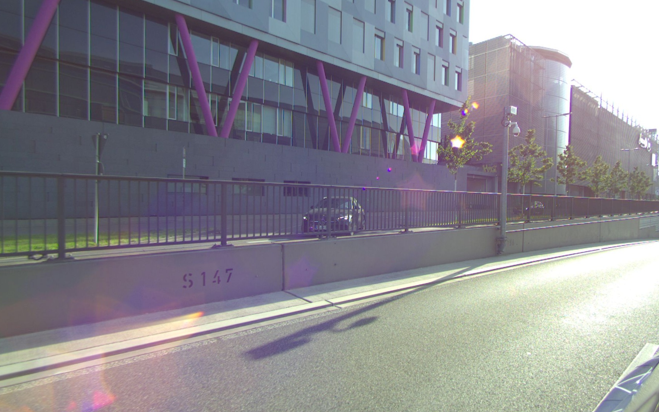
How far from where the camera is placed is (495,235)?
11.2 meters

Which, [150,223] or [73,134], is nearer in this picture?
[150,223]

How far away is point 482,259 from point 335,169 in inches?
814

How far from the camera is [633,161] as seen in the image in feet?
165

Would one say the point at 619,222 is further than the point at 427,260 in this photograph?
Yes

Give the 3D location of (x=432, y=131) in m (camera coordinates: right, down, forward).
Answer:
(11.91, -8.26, 42.24)

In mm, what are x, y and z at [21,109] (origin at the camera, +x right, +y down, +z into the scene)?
(-15146, -4591, 18135)

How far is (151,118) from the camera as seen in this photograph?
22167 millimetres

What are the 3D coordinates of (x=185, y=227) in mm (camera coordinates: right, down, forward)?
(-6178, 888, 15745)

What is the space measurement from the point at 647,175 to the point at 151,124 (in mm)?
65379

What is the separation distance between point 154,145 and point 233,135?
19.2ft

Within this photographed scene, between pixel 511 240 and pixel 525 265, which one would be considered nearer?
pixel 525 265

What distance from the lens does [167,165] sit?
70.8 ft

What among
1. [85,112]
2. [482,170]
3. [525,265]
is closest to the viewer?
[525,265]

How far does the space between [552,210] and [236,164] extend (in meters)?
18.3

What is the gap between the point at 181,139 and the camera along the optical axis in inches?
868

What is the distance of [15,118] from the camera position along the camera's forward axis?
56.4 feet

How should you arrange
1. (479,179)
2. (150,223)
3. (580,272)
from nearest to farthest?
(580,272)
(150,223)
(479,179)

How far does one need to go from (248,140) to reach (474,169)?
106 ft

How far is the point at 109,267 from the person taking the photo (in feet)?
15.0

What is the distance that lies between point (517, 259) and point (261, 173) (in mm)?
18583

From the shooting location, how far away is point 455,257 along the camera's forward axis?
9.79 metres

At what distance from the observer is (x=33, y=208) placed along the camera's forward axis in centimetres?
1768
